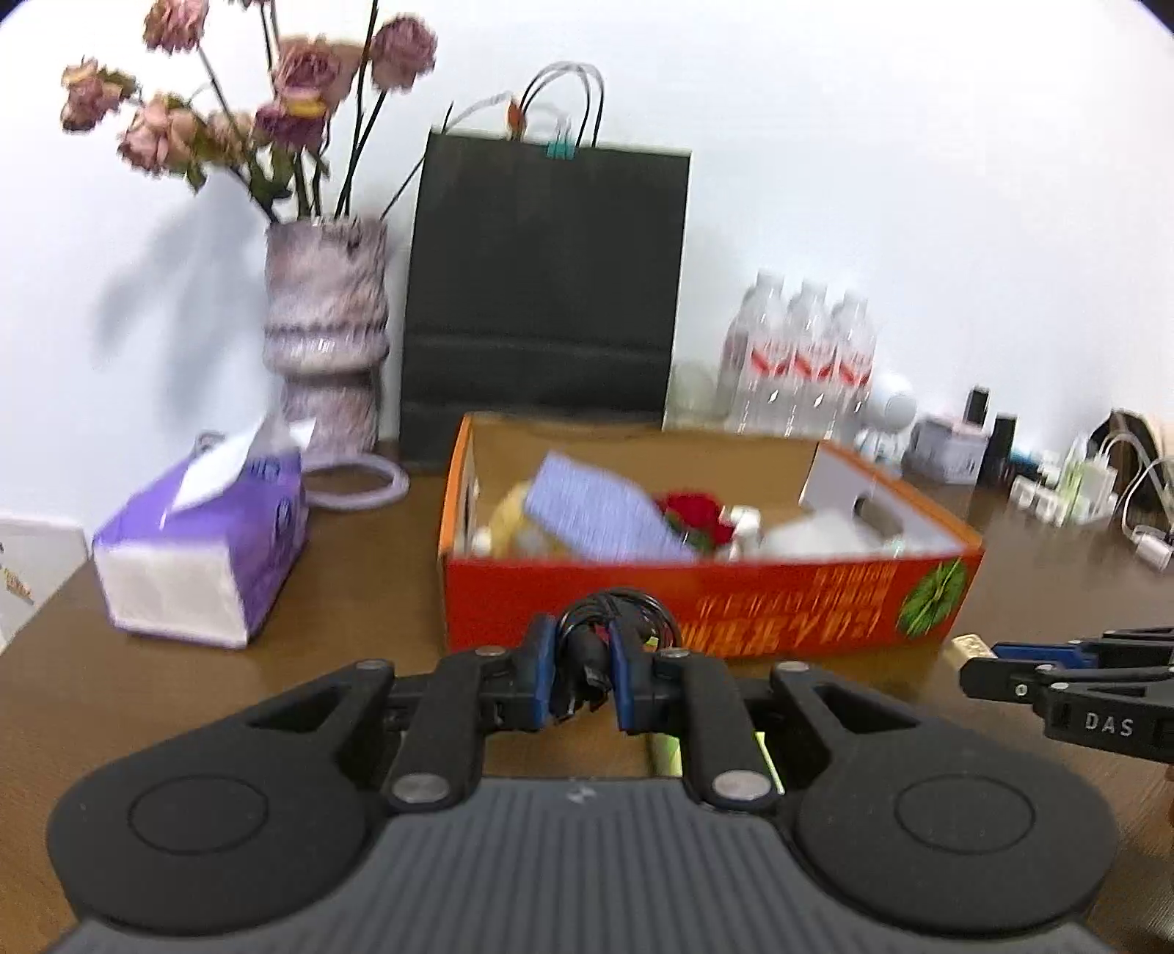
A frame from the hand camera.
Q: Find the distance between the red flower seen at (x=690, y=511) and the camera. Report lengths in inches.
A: 13.7 inches
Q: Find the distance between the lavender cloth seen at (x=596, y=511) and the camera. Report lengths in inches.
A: 11.8 inches
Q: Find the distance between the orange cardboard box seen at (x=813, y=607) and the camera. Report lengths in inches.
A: 10.7 inches
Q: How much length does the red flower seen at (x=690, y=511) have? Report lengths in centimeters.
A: 4.7 centimeters
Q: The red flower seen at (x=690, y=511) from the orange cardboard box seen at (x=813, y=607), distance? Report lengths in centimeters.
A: 10.6 centimeters
